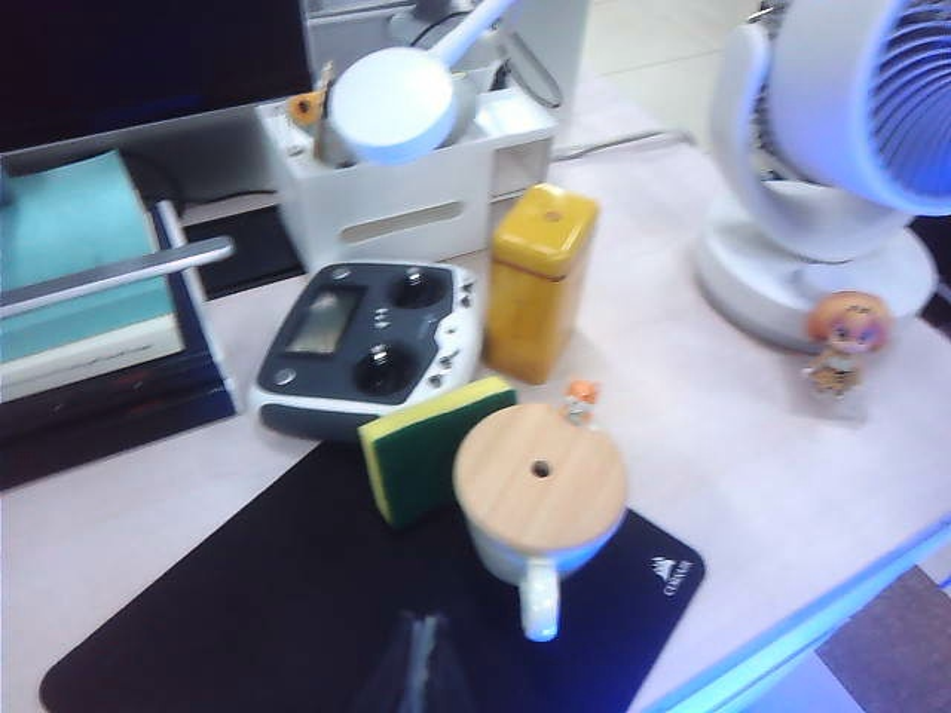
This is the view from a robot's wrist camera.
Does the cleaning sponge lie left or right of the jaws?
[A] right
[B] left
Answer: B
How far to the side of the end effector does the yellow tin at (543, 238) lie?
[A] left 0.044 m
[B] right 0.044 m
Answer: B
How much further along its pointing direction must the tool tip go to reach the level of the cleaning sponge?
[A] 0.198 m
[B] 0.137 m
[C] 0.285 m
[D] 0.412 m
Answer: C
How far forward of the tool tip is the yellow tin, along the tool axis?
[A] 0.752 m
[B] 1.450 m
[C] 2.796 m
[D] 0.390 m
Answer: D
